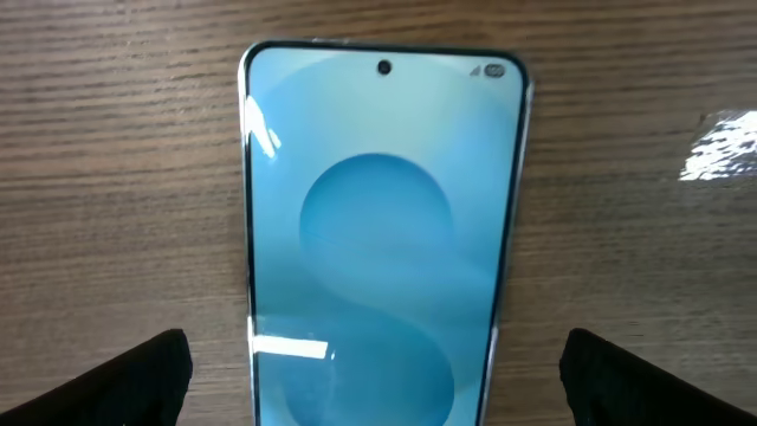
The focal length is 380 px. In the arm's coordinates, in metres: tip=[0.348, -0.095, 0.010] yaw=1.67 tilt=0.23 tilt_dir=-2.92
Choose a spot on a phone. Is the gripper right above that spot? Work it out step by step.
Phone: pixel (385, 225)
Spot straight below the gripper: (377, 320)
Offset right in the picture ≈ 0.002 m
Offset up in the picture ≈ 0.028 m
Picture right, in the arm's axes = (cos(yaw), sin(yaw)) = (cos(1.67), sin(1.67)) = (-0.099, 0.995)
Picture up, in the arm's axes = (-sin(yaw), cos(yaw)) = (-0.995, -0.099)
Move = offset right × picture right + offset up × picture up = 0.002 × (-0.099, 0.995) + 0.028 × (-0.995, -0.099) = (-0.028, -0.001) m
Target = tip + move = (0.348, -0.095) + (-0.028, -0.001) = (0.320, -0.096) m
Distance to move = √((-0.028)² + (-0.001)²) = 0.028 m
Lined up (within 0.02 m)? 0.028 ≥ 0.02, so no
